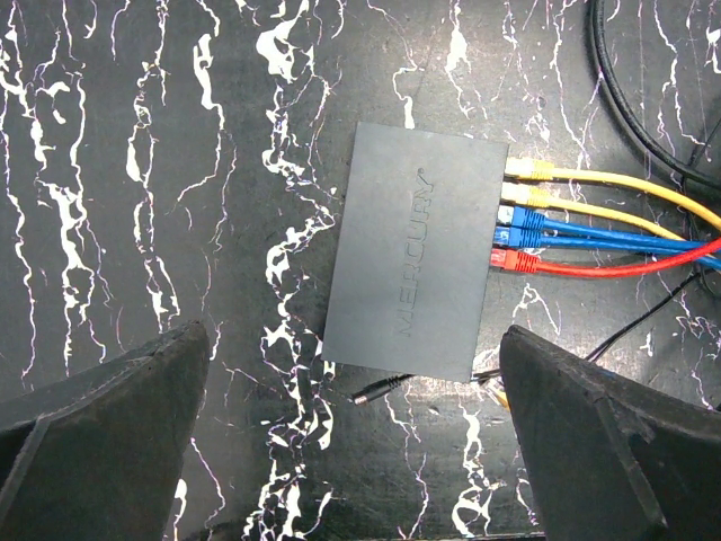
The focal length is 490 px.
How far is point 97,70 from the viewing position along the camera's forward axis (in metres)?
0.347

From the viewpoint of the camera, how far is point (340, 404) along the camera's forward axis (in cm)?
34.7

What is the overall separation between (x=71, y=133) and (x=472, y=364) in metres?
0.325

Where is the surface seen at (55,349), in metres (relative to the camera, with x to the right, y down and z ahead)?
(-0.224, 0.058, 0.354)

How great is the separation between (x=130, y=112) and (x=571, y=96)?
31.0cm

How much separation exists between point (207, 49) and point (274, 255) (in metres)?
0.153

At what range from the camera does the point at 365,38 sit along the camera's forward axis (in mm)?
339

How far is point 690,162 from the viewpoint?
1.089 feet

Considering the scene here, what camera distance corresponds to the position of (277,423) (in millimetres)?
349

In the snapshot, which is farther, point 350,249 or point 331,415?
point 331,415

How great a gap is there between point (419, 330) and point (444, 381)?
5.1 centimetres

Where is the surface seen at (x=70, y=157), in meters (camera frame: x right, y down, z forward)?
(-0.209, -0.082, 0.350)

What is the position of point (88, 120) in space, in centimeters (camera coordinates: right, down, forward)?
(-19.5, -10.8, 34.8)

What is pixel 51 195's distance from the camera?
351mm

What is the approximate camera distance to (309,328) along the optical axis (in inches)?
13.62

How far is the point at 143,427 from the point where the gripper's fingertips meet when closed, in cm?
6.5

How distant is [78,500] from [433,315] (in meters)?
0.255

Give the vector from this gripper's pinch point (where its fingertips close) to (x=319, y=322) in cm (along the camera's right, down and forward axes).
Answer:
(-2.7, 1.8, 19.6)

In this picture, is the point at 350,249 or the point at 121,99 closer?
the point at 350,249

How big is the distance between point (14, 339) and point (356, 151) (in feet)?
0.940

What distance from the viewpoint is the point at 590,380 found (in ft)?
0.319

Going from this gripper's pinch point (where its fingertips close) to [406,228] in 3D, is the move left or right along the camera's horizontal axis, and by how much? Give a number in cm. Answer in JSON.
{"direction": "right", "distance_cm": 3.2}

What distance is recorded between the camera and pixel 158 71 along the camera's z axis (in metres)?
0.345

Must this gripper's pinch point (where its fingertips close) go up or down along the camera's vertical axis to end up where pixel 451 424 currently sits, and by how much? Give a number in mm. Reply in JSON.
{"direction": "down", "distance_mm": 90}
